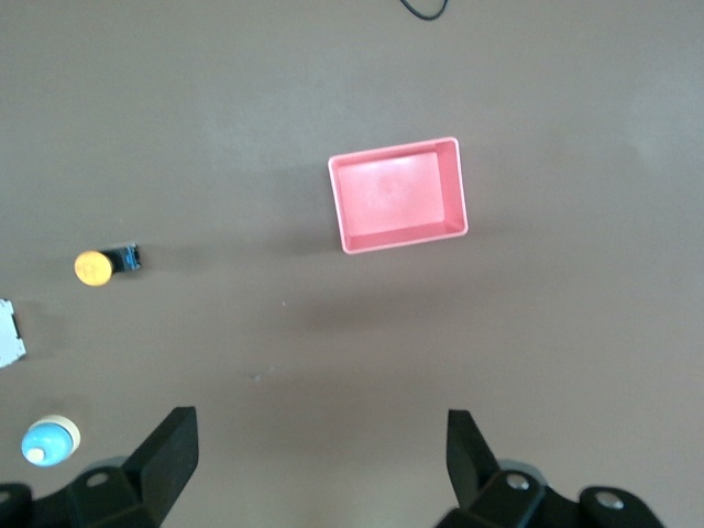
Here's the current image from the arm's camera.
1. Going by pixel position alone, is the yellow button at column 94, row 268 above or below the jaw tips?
above
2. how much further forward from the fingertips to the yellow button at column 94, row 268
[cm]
30.8 cm
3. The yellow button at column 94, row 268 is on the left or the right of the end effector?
left
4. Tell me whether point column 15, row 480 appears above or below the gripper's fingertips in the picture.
below
